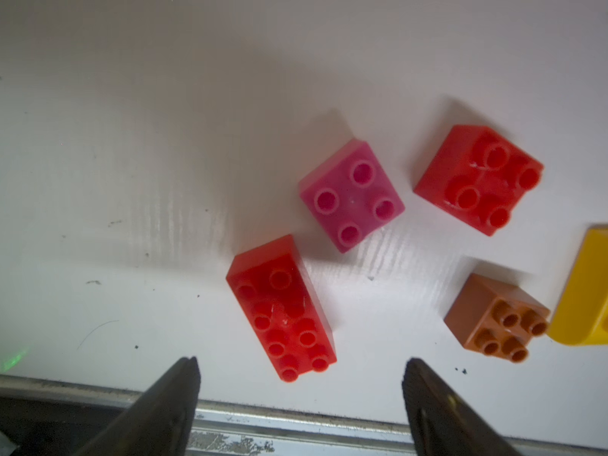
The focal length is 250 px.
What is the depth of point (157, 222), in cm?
12.1
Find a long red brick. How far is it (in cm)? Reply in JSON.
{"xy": [280, 307], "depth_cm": 11.7}
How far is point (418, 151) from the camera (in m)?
0.113
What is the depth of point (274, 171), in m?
0.115
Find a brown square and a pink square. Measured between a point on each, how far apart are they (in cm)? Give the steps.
Brown square: pixel (497, 316), depth ≈ 12.1 cm
Pink square: pixel (352, 195), depth ≈ 10.0 cm
Offset across the image ≈ 8.9 cm
Depth offset = 12.1 - 10.0 = 2.1 cm
Distance = sqrt(offset across the image^2 + depth offset^2) = sqrt(8.9^2 + 2.1^2) = 9.1 cm
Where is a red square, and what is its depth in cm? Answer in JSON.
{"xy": [478, 177], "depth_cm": 9.8}
